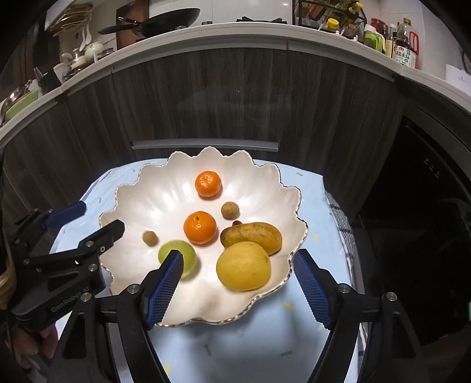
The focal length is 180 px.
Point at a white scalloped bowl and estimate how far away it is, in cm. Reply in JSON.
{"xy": [157, 204], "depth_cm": 29.8}
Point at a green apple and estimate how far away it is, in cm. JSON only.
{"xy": [187, 250], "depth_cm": 21.0}
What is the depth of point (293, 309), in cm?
18.8
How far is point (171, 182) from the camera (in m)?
0.312
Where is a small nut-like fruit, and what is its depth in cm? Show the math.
Pixel: (229, 210)
Edges: (221, 210), (239, 210)
Size in the image = 239 - 221 = 18 px
Real size ~ 2.7 cm
Distance = focal length * real size / size in the image = 180 * 2.7 / 18 = 27.0 cm
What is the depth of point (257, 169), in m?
0.290
